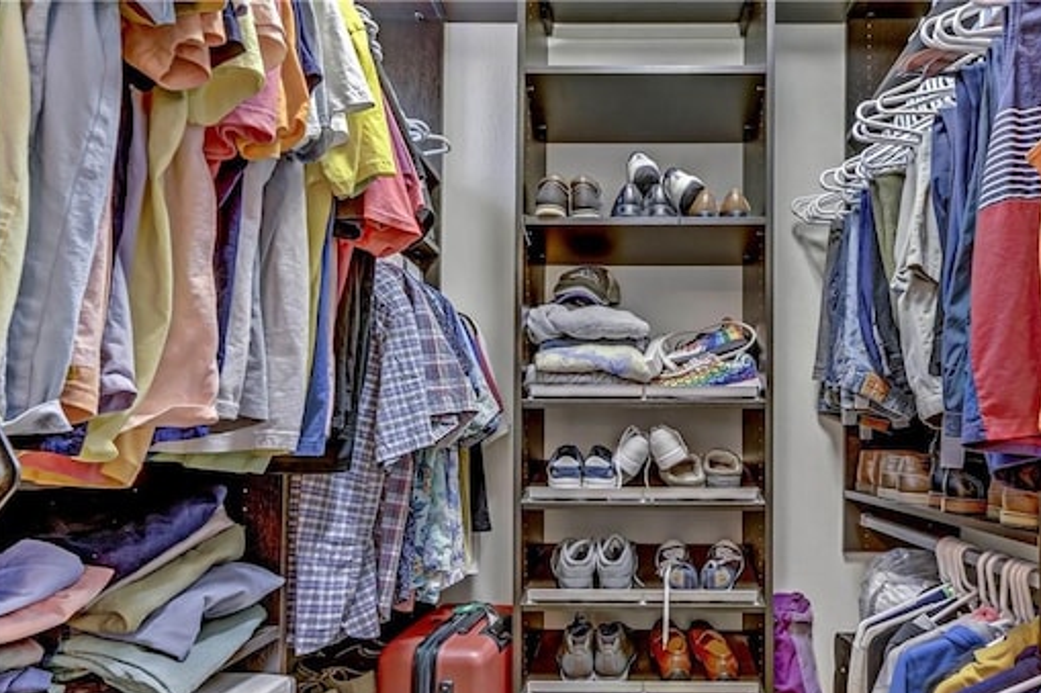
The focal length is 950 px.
1. Estimate depth: the purple garment at pixel 138,530.
It's 1.388m away.
2. Which is nearer in depth, the yellow garment at pixel 158,585 or the spot at 66,113?
The closer one is the spot at 66,113.
3. Which is closer: the spot at 23,330, the spot at 919,266?
the spot at 23,330
4. distance from camera to the spot at 41,178?
The spot at 41,178 sits about 0.909m away.
